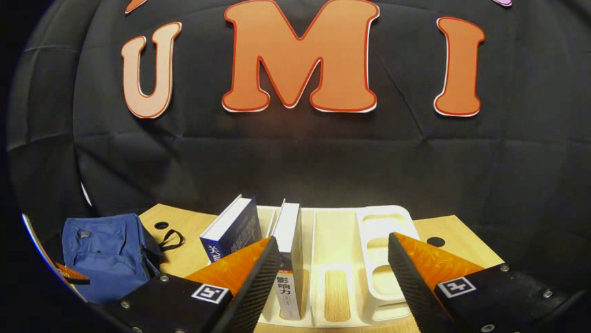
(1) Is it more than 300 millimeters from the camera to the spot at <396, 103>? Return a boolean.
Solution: True
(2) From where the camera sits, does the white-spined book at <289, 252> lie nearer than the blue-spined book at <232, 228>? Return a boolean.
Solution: True
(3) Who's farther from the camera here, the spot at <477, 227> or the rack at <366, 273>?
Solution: The spot at <477, 227>.
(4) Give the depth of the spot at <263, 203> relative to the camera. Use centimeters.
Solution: Approx. 62.2 centimeters.
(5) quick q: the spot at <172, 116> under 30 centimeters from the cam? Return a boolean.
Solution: False
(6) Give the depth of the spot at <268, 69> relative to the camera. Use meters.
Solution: Approx. 0.429 meters.
